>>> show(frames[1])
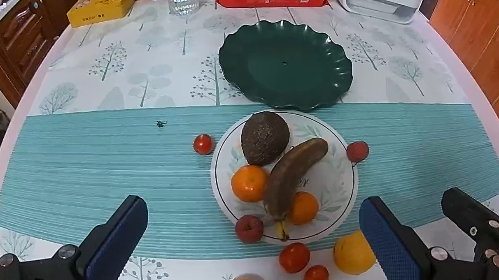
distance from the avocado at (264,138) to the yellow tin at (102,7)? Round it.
56 cm.
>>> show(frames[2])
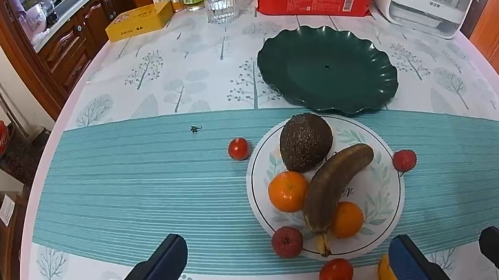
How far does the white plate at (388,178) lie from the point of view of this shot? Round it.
30 cm.
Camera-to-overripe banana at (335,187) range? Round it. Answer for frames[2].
24 cm.
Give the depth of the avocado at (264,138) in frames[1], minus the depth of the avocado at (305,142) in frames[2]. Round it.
4 cm.
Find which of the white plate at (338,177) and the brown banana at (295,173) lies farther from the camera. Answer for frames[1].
The white plate.
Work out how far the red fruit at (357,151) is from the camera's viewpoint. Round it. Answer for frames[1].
33 cm.
